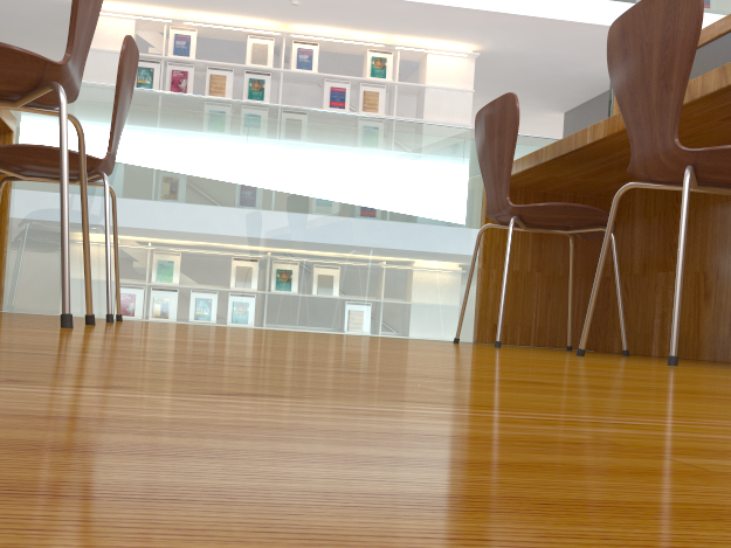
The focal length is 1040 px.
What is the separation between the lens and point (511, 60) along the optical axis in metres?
10.3

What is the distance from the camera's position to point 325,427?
0.30m

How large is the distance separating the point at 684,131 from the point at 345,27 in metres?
7.32

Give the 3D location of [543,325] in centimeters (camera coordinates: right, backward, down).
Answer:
(63, -370, 18)

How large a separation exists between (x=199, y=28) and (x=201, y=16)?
5.0 inches

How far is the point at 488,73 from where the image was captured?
1084 centimetres

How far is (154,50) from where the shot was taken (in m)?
9.84

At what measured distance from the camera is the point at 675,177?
198 cm

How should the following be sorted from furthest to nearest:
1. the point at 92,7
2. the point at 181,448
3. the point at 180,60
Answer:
the point at 180,60 > the point at 92,7 > the point at 181,448

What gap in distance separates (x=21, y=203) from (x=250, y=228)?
0.74 meters

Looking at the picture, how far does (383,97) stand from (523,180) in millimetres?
6493

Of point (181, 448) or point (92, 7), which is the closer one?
point (181, 448)

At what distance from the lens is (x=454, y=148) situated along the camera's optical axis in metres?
3.72

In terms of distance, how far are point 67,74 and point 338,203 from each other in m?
2.03

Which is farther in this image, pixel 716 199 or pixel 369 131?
pixel 369 131

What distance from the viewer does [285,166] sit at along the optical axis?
3.56 metres

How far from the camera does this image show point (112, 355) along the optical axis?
2.21 ft

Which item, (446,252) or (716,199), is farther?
(446,252)

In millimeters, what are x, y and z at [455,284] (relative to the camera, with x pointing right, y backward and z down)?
(321, -3703, 38)

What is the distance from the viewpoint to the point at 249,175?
11.6 ft

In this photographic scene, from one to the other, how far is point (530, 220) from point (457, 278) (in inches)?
34.3

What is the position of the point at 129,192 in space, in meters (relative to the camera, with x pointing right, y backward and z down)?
(-0.78, -3.42, -0.27)

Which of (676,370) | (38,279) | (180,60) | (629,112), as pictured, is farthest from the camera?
(180,60)
